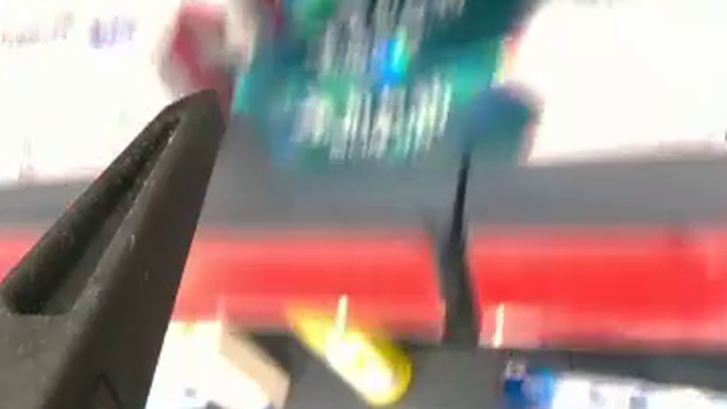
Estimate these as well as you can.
Question: Figure out the depth difference between point (345, 227) and the closer point (576, 57)
Report lengths in inches. Tell me briefly.
Answer: Roughly 2.3 inches.

Question: What's the depth of point (495, 128) in this frame? Report lengths in inches. Answer in a sentence.
Answer: Its depth is about 10.6 inches.

Question: Which of point (634, 128) and point (563, 377) is the camera farther from? Answer in a sentence.
Answer: My answer is point (563, 377).

Question: camera to point (539, 118) distance pls
Report lengths in inches. Tell me briefly.
Answer: 10.1 inches, roughly.

Question: How far away does point (693, 268) sit from the point where this was shot? Report lengths in inches. Answer in a sentence.
Answer: That's 9.1 inches.

